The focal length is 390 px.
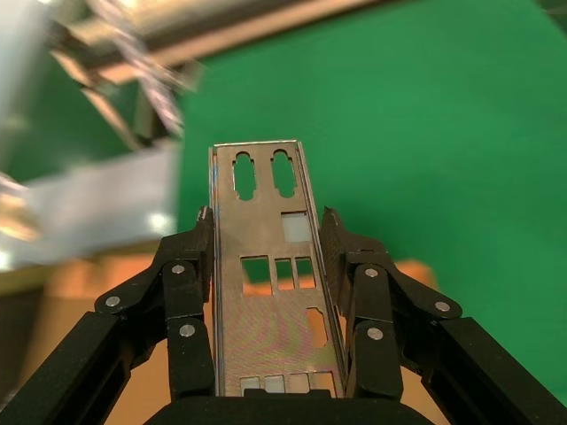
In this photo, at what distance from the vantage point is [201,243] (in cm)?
13.5

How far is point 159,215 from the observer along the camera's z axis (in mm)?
710

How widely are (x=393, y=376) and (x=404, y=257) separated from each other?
37.0 cm

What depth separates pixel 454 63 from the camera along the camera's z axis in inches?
22.90

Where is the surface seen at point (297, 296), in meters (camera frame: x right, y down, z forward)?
(0.005, 0.032, 0.148)

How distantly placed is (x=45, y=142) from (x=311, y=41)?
1.740 m

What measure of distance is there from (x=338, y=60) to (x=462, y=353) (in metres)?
0.619

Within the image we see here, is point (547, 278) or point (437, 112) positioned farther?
point (437, 112)

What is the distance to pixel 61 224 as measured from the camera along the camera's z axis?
754 millimetres

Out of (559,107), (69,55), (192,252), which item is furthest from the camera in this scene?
(69,55)

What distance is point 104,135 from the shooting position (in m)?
1.795

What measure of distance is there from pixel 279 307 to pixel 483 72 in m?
0.552

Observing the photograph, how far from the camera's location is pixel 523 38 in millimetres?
578

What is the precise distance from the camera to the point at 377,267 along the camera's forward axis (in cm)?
12.4

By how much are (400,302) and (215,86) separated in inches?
24.78

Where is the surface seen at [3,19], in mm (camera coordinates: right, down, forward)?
(-299, -208, 387)

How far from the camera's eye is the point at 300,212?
6.84 inches

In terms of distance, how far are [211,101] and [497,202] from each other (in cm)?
45.3

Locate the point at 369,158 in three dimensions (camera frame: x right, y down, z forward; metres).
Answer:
(0.113, -0.071, 0.522)

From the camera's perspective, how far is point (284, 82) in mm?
641

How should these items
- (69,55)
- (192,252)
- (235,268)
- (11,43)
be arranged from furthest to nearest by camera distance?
(69,55), (11,43), (235,268), (192,252)

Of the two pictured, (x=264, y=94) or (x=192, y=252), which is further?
(x=264, y=94)

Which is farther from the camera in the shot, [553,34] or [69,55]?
[69,55]
